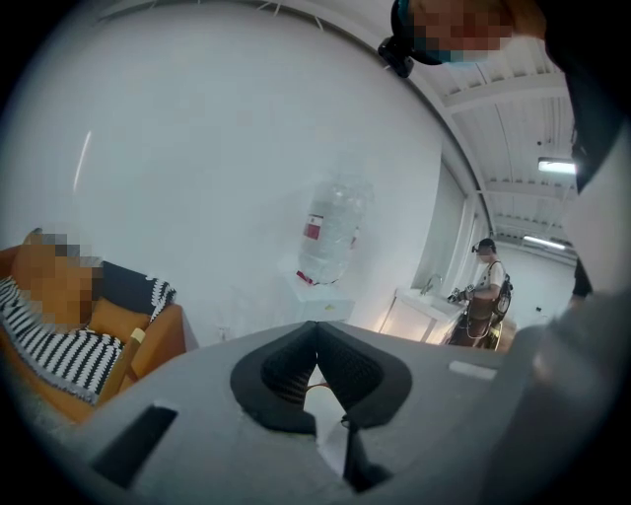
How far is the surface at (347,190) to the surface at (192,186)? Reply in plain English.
Best guess: 72.6 cm.
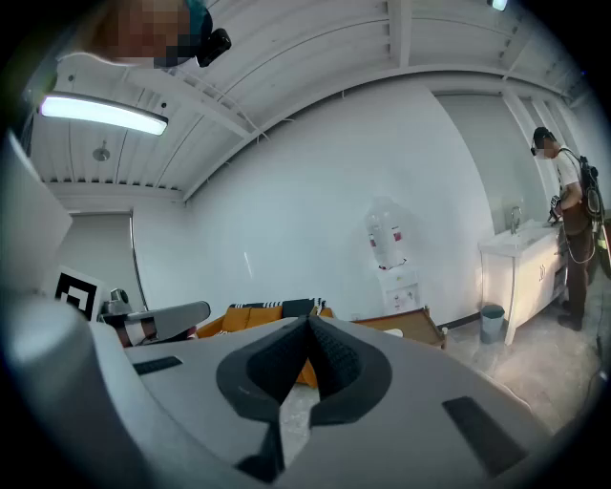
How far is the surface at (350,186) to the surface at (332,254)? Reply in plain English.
Best guess: 68.2 cm.
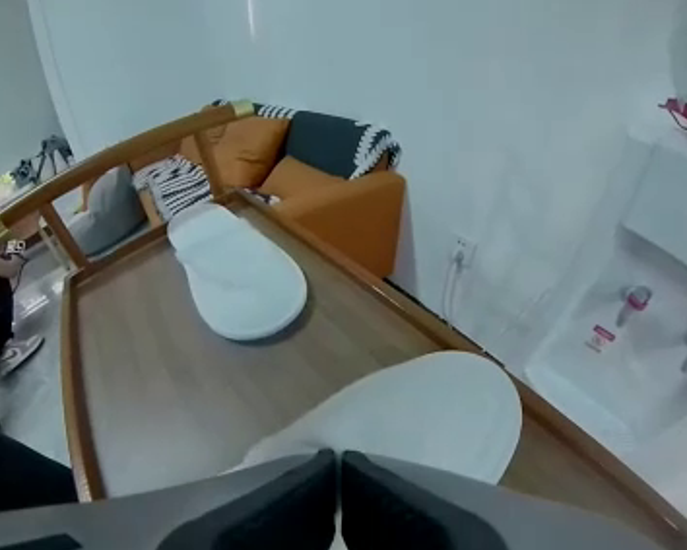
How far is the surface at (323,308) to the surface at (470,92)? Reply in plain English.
Best guess: 66.8 cm.
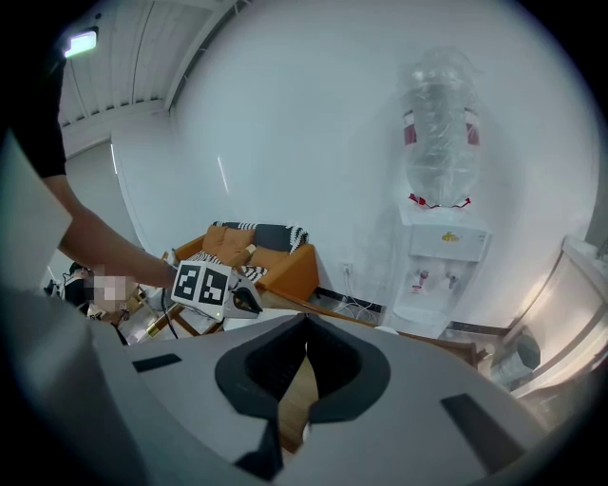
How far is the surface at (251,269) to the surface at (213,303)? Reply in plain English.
Best guess: 98.0 cm.
